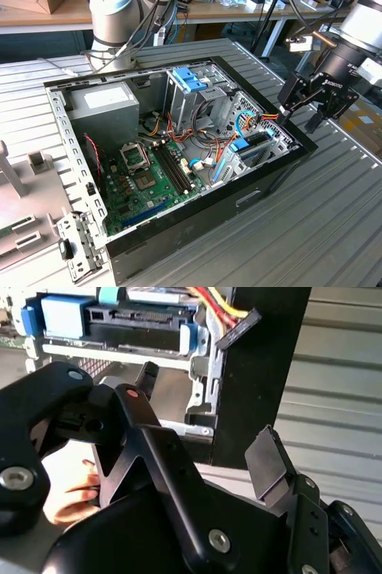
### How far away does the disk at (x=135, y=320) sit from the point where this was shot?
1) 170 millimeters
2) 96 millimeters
1)

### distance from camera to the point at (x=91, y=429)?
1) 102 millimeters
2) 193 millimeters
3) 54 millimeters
1)

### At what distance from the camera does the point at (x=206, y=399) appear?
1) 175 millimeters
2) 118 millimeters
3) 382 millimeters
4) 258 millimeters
1)

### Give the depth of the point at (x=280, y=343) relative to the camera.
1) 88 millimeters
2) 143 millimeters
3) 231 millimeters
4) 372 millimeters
2)

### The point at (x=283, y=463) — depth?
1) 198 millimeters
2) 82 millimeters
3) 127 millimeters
3)

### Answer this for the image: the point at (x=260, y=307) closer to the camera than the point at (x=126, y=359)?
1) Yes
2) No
1)

